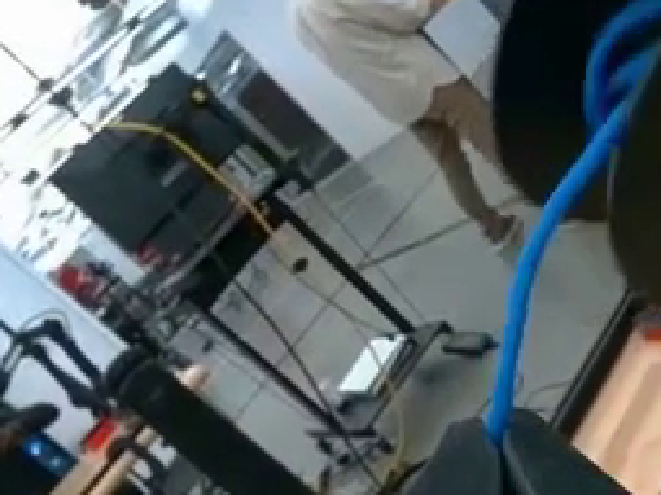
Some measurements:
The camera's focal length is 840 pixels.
Prompt: So how far is point 535,24 from point 117,213?
[A] 4.7 m
[B] 2.7 m
[C] 1.6 m
Response: [B] 2.7 m

Prompt: Tell which is farther away: point 136,224 or point 535,24.
[A] point 535,24
[B] point 136,224
Response: [B] point 136,224

Prompt: How much distance separates the camera from point 353,428?
[A] 1.7 m
[B] 3.2 m
Response: [B] 3.2 m

Prompt: Who's closer to the camera, point 454,133 or point 117,213?
[A] point 454,133
[B] point 117,213
Response: [B] point 117,213

Prompt: Point 136,224 is how far from point 193,45?
[A] 5.2 m
[B] 2.7 m
Response: [B] 2.7 m

